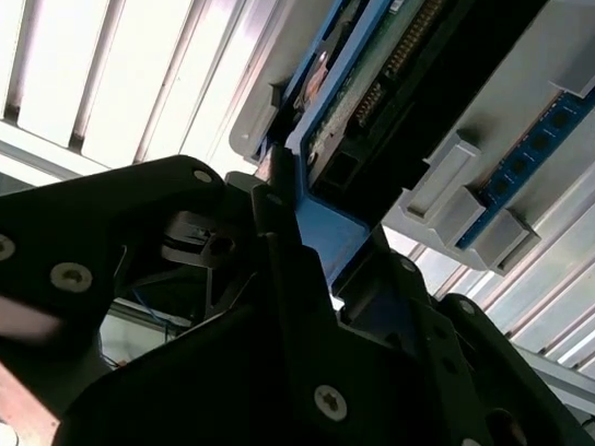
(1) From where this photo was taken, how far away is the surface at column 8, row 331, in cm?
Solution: Looking through the camera, the surface at column 8, row 331 is about 6.2 centimetres away.
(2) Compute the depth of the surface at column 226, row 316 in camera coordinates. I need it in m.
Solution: The surface at column 226, row 316 lies at roughly 0.079 metres from the camera.
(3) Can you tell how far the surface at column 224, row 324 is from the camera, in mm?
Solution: The surface at column 224, row 324 has a depth from the camera of 77 millimetres.
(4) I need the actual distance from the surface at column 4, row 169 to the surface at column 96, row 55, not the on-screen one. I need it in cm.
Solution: The distance of the surface at column 4, row 169 from the surface at column 96, row 55 is about 10.4 centimetres.
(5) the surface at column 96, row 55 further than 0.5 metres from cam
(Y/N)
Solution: N
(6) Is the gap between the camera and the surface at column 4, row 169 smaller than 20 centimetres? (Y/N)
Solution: N
